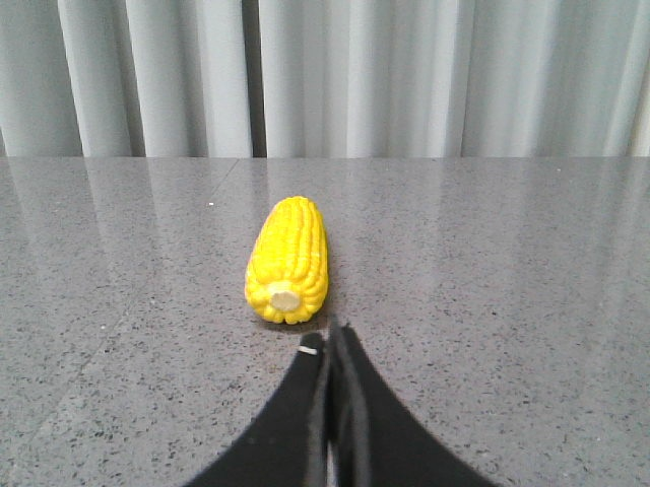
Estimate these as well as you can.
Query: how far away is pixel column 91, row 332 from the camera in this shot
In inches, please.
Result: Approx. 12.0 in
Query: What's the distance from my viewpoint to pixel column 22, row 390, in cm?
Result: Approx. 25.6 cm
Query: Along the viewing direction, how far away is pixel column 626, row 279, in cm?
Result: Approx. 36.4 cm
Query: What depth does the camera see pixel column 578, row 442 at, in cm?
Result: Approx. 22.1 cm
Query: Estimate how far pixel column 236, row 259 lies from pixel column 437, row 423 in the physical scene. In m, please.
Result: Approx. 0.218 m
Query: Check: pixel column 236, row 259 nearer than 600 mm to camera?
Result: Yes
